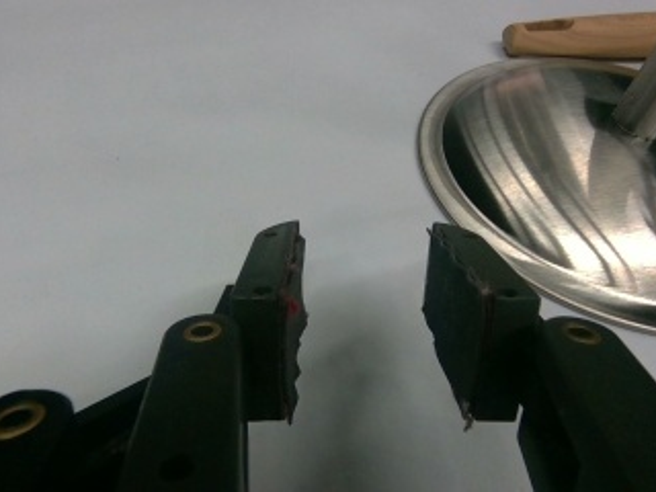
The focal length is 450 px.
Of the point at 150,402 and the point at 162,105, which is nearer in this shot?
the point at 150,402

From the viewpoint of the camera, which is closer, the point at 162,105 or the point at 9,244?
the point at 9,244

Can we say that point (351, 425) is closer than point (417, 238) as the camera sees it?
Yes

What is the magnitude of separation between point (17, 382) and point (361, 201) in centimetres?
11.6

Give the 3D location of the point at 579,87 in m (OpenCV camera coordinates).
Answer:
(0.110, -0.070, 0.195)

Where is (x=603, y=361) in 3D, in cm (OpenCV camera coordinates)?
(3.8, 1.6, 6.2)

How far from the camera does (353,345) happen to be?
0.410 feet

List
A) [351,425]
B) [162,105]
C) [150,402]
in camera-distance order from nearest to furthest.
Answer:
[150,402] < [351,425] < [162,105]

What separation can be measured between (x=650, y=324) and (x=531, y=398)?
0.09 meters

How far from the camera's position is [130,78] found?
20.3 cm

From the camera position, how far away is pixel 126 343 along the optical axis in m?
0.12

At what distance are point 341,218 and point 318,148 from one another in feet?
0.12

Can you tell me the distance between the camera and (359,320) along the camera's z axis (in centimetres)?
13.0

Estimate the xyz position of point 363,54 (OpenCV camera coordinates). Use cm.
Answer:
(1.8, -9.5, 22.0)

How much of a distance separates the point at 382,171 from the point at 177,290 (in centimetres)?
8.5

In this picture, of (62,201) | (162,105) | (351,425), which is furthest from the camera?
(162,105)

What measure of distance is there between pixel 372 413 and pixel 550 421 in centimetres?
5.8

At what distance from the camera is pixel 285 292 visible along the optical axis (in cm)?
7.3

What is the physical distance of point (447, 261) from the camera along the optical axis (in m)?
0.09

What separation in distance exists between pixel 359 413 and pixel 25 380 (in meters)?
0.09

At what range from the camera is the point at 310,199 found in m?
0.16

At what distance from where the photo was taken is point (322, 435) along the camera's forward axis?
110 millimetres

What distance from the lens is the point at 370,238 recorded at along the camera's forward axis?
14.9cm
